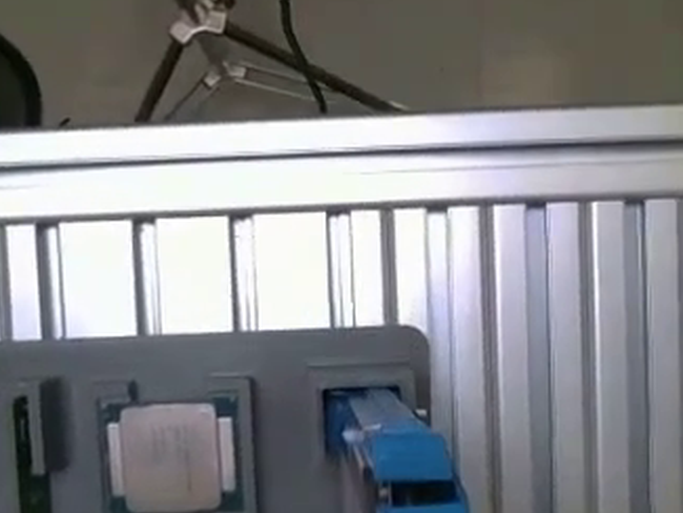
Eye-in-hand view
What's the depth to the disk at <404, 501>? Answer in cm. ~17.4 centimetres
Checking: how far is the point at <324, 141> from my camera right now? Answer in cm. ~34.2 centimetres
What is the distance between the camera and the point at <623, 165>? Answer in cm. ~34.9 centimetres
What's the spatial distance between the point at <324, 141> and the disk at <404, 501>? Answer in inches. ~7.7 inches
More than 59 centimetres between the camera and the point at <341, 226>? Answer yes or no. no
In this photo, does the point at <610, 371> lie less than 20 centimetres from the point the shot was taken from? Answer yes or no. no
